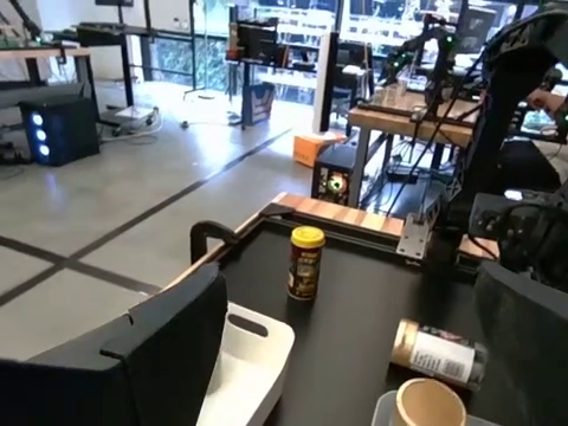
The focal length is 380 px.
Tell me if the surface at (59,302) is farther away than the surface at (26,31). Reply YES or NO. NO.
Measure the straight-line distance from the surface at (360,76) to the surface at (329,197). 1.58 m.
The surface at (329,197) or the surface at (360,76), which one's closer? The surface at (329,197).
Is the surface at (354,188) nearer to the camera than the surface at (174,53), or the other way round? The surface at (354,188).
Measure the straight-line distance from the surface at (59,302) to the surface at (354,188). 1.62 m.
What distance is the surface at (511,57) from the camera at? 0.48 m.
